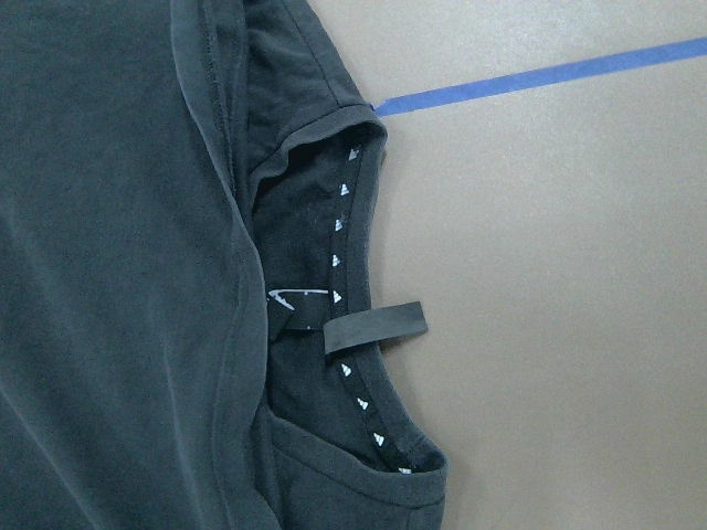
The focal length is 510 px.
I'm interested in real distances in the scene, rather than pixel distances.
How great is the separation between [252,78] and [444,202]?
0.466 feet

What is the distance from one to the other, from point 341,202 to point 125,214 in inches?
5.20

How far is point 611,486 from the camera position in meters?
0.237

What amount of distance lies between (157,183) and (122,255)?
0.156 ft

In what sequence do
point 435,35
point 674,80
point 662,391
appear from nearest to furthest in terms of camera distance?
point 662,391 < point 674,80 < point 435,35

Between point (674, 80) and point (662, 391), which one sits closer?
point (662, 391)

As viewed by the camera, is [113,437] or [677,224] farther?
[113,437]

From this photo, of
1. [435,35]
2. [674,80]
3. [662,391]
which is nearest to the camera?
[662,391]

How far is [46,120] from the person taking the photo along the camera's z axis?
12.94 inches

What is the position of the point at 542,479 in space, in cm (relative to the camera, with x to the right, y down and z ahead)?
(9.0, 10.3, 24.4)

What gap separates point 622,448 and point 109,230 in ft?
0.986

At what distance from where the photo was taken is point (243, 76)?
308 millimetres

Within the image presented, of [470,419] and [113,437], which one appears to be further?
[113,437]

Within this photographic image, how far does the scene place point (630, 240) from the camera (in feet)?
0.838

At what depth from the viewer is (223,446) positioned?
0.258 m

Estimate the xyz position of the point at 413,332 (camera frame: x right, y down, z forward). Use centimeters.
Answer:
(3.1, 3.6, 26.5)

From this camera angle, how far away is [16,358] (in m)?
0.300

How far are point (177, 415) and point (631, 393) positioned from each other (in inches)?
9.03

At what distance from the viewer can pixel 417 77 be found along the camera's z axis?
29.5 cm

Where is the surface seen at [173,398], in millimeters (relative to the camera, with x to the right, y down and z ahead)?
(-98, 73, 276)

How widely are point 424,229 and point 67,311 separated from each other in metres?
0.214

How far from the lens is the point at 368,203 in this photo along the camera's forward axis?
0.920 ft

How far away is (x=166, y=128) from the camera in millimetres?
311
